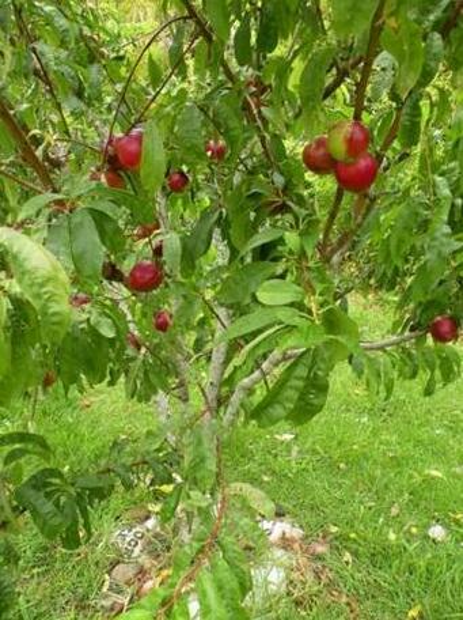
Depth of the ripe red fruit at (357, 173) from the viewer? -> ~5.2 ft
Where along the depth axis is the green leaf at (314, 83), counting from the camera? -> ~5.0 ft
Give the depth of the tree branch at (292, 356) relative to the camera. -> ~6.7 ft
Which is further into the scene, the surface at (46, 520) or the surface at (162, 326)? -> the surface at (162, 326)
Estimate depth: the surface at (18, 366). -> ~4.3 ft
